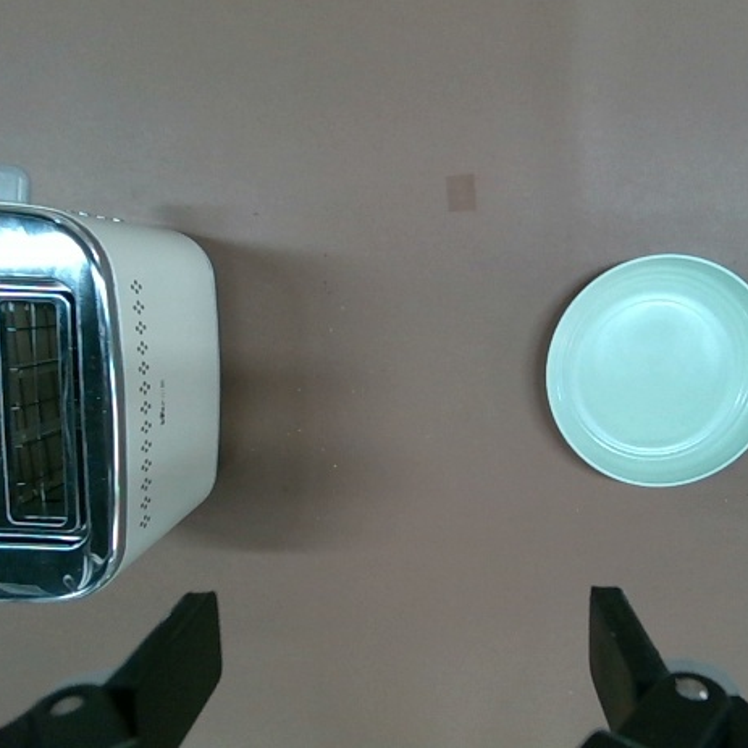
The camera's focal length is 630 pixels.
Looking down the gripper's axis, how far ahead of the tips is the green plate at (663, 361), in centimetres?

38.3 centimetres

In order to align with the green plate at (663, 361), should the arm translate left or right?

right

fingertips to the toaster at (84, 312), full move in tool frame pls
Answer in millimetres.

left: 204 millimetres, up: 76 millimetres, forward: 209 millimetres

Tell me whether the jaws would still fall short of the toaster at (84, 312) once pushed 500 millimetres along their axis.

no

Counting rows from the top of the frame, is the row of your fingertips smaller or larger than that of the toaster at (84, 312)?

larger

